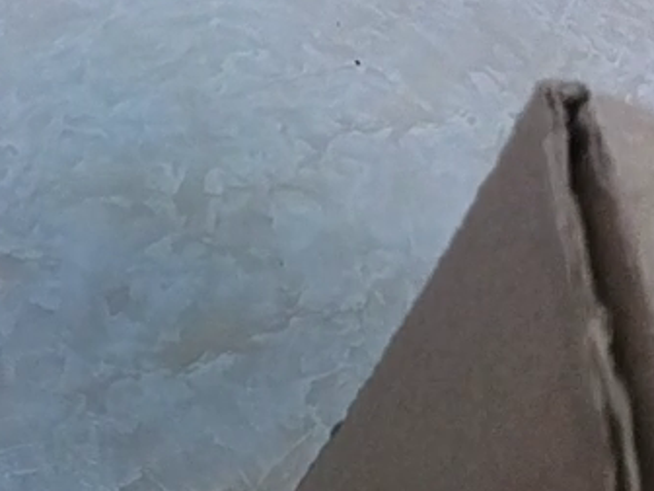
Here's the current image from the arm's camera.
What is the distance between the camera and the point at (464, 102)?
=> It's about 32.6 centimetres away.
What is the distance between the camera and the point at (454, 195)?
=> It's about 29.0 centimetres away.
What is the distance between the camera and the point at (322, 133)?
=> It's about 29.2 centimetres away.
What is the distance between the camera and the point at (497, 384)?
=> It's about 6.6 centimetres away.
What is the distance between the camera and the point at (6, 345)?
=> It's about 20.8 centimetres away.
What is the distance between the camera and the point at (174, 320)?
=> It's about 22.8 centimetres away.
